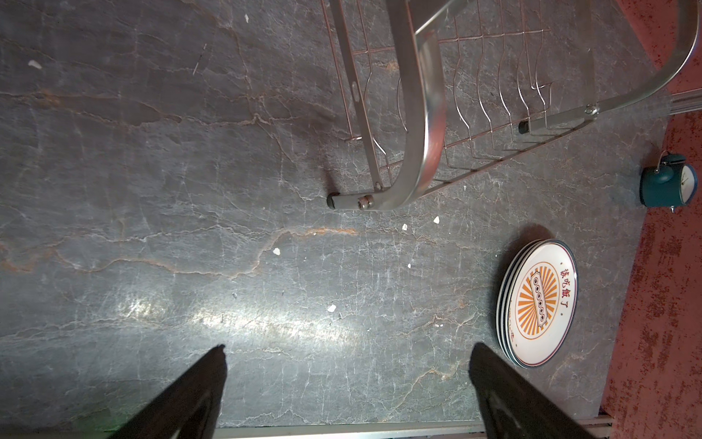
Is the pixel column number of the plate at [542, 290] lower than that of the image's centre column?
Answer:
no
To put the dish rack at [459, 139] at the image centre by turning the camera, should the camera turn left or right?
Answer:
right
